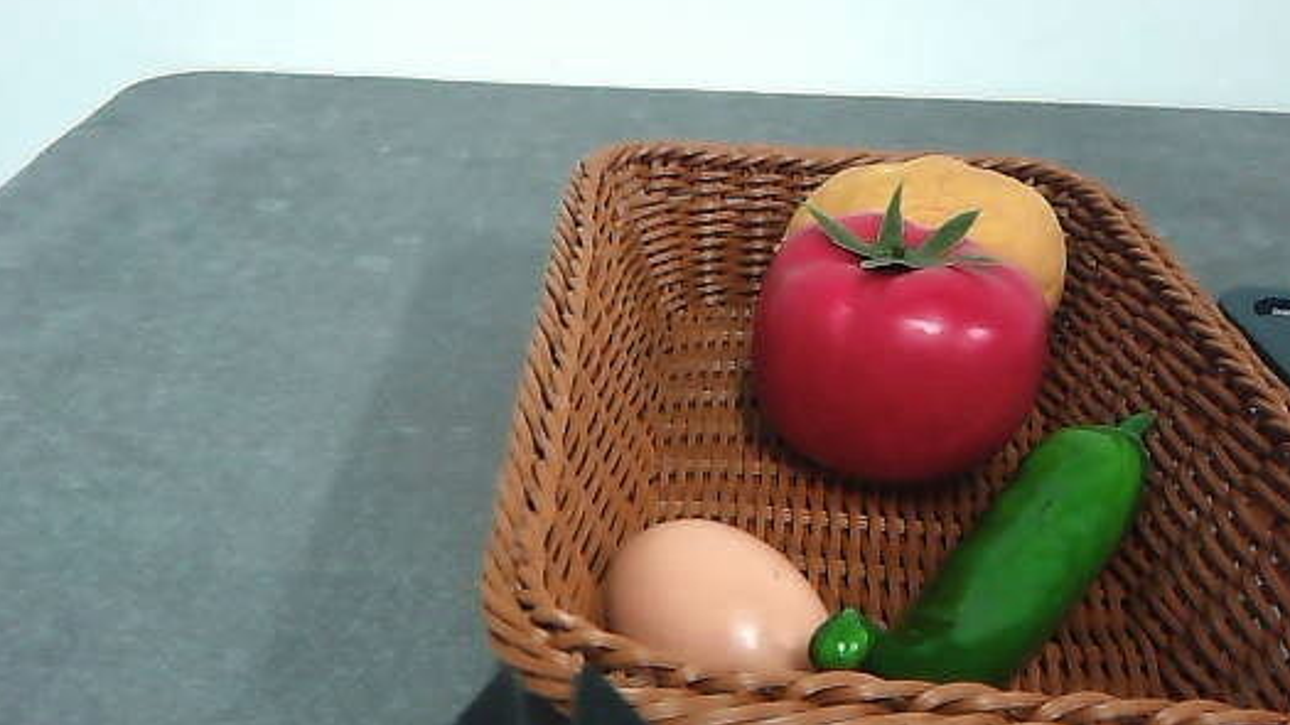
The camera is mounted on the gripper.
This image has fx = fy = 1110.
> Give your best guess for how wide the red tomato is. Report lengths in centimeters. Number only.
7.7
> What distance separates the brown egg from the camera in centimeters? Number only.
24.0
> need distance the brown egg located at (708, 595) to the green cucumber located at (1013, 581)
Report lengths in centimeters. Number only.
7.8
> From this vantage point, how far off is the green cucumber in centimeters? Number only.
26.3
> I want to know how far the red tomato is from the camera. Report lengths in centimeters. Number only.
30.0
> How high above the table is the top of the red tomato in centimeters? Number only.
8.0
